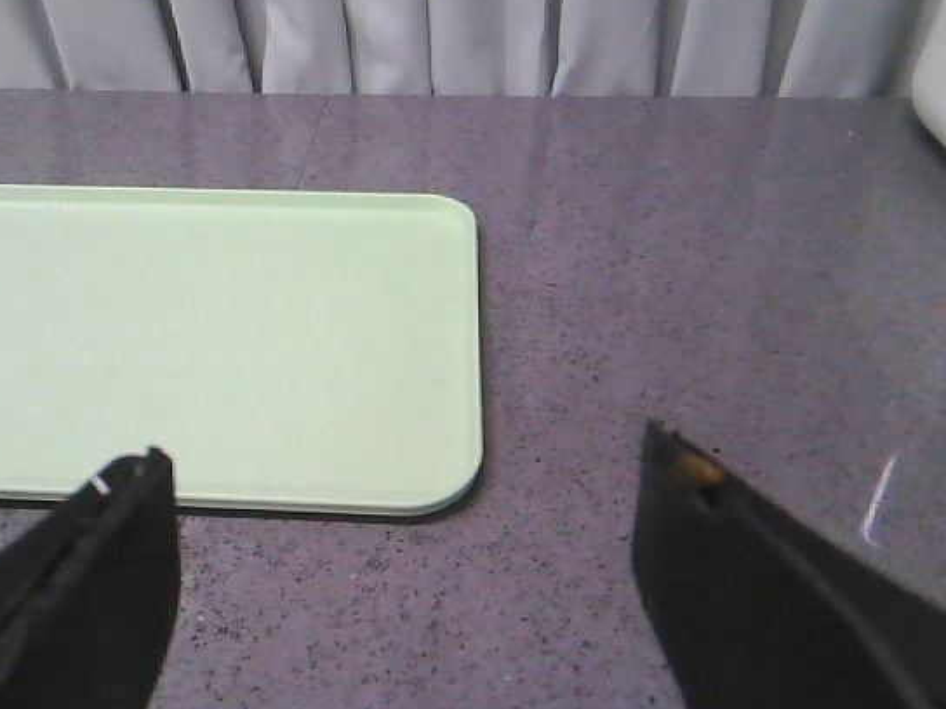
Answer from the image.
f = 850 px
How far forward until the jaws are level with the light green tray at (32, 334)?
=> 0.328 meters
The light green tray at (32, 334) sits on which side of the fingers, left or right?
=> left
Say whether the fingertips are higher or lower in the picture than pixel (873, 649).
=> higher
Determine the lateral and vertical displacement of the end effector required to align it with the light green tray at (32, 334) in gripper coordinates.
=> left: 0.197 meters; down: 0.123 meters
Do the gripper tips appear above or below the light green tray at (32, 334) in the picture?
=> below
